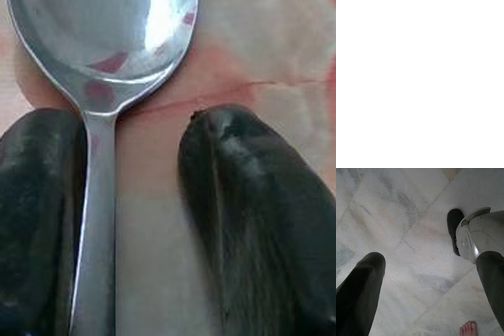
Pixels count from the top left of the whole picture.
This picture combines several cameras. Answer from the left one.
* **line length the spoon handle at (93, 331) to point (182, 179) (centimeters):** 3.4
* **estimated depth of point (298, 92) (centimeters):** 12.2
* **the spoon handle at (93, 331) distance to camera (centimeters):** 8.2
* **point (129, 30) distance from viewpoint (centimeters):** 11.3
